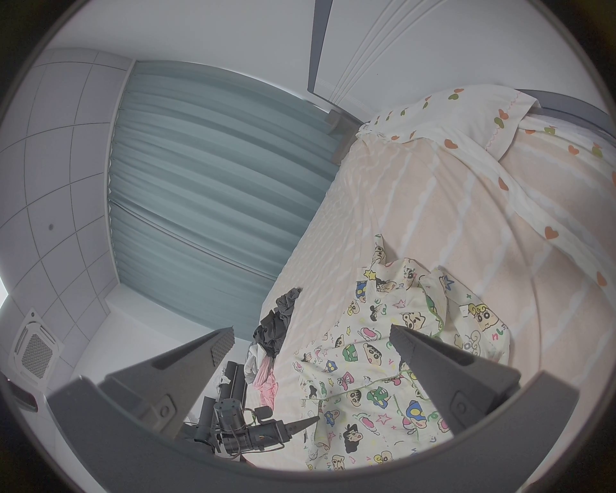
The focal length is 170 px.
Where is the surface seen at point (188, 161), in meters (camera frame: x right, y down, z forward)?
(-1.111, -0.795, 1.231)

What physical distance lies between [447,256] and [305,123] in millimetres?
1496

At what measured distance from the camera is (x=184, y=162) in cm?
123.3

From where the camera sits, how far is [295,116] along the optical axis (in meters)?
1.19

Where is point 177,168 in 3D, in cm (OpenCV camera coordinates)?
(-124.6, -74.8, 124.5)

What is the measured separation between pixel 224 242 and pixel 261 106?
1.35 m

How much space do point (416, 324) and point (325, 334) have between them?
1.055ft

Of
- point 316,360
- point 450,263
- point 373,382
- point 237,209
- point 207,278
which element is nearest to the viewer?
point 450,263

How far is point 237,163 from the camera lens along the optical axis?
130.4 cm

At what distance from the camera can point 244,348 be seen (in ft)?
8.01

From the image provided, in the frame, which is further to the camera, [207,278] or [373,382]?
[207,278]

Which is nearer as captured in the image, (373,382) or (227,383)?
(373,382)

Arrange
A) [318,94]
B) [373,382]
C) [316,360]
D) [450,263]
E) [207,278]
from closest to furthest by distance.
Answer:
[450,263], [373,382], [316,360], [318,94], [207,278]

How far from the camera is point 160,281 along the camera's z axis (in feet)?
6.15

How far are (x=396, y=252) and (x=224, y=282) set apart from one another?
6.786 ft

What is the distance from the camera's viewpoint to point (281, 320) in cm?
84.9

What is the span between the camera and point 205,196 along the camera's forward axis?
140.7 cm

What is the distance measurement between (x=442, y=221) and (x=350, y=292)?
311mm

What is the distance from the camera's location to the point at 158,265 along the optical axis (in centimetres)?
175.9

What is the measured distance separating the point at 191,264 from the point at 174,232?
17.49 inches

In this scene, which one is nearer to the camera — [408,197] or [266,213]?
[408,197]

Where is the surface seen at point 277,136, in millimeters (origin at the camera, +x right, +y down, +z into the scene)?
(-262, -939, 1251)

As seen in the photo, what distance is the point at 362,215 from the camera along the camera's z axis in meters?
0.52
